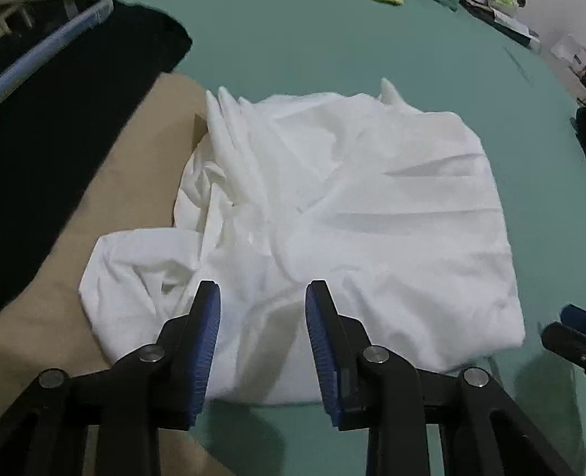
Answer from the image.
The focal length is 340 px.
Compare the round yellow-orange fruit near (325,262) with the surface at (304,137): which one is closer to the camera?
This photo doesn't show any round yellow-orange fruit.

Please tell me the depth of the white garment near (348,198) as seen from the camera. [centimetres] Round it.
17cm

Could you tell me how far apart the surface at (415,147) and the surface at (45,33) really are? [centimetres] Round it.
21cm

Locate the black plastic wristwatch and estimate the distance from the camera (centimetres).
I can't answer that: there isn't a black plastic wristwatch in the photo.

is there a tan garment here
yes

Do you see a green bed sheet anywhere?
yes

